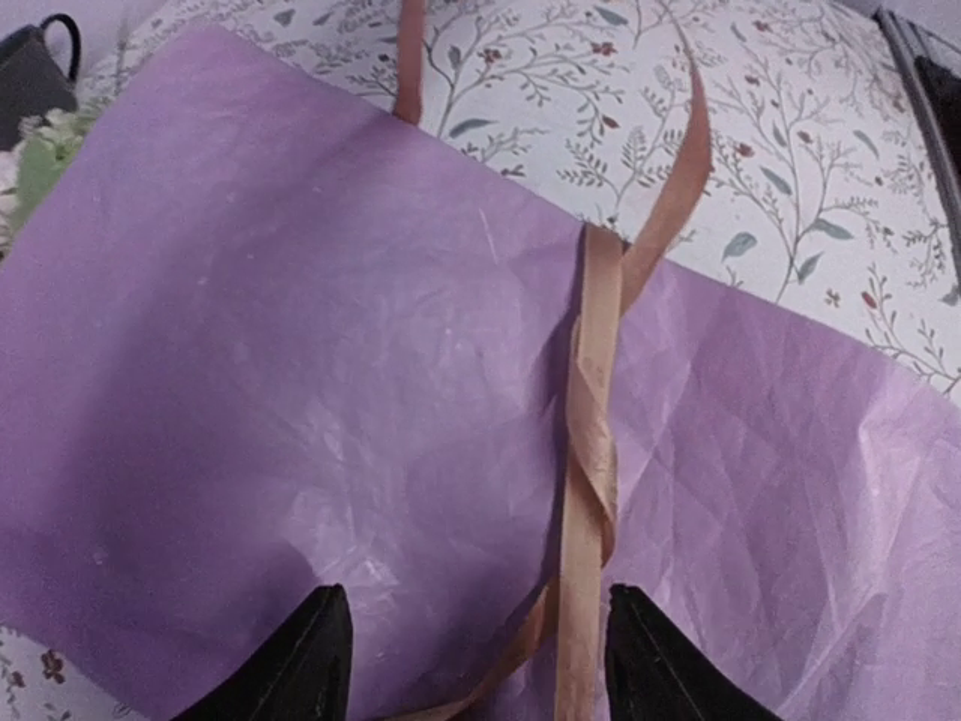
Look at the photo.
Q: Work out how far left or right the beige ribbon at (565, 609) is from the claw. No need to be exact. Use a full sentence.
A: With respect to the gripper tips, the lateral displacement of the beige ribbon at (565, 609) is 22 mm to the right.
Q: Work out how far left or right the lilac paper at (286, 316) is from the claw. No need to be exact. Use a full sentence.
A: With respect to the gripper tips, the lateral displacement of the lilac paper at (286, 316) is 52 mm to the left.
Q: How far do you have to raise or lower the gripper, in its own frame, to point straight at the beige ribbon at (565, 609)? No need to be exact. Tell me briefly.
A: Move 21 mm down.
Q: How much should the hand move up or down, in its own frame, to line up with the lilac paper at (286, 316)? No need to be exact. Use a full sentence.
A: In the gripper's frame, the lilac paper at (286, 316) sits relative to its pointing line, up or down, at 40 mm up.
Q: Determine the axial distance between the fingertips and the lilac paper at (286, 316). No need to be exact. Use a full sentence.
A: To be level with the lilac paper at (286, 316), the gripper must still advance 60 mm.
